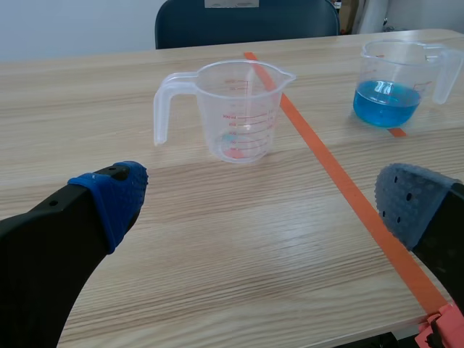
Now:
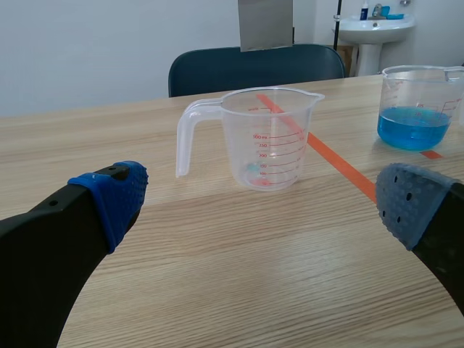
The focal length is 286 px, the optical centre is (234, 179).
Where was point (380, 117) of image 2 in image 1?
[356, 92]
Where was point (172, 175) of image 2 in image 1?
[151, 142]
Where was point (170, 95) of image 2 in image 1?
[157, 46]
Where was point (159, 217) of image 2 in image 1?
hidden
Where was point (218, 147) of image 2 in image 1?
[198, 113]
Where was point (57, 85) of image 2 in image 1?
[37, 23]
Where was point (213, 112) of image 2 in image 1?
[187, 87]
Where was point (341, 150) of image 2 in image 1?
[315, 122]
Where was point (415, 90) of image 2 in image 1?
[388, 71]
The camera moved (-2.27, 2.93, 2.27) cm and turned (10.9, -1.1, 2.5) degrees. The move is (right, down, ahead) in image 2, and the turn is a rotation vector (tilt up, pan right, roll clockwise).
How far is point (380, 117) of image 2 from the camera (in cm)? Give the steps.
Same point in image 1: (356, 92)
Lens distortion: small
Without the rotation = (356, 92) rotated by (-10.9, 1.1, -2.5) degrees = (355, 143)
Shift in y = 143 - 117 = 26 px
Pixels from centre = 143 - 179 = -36 px
Depth = (focal length × move down - pixels from centre × move ahead) / shift = (286 × 2.93 - (-36) × 2.27) / 26 = (837.98 - (-81.72)) / 26 = 919.7 / 26 = 35.4 cm
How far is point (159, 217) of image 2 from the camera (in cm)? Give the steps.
Same point in image 1: hidden, so can't triangulate
Depth by eye ≈ 26.2 cm
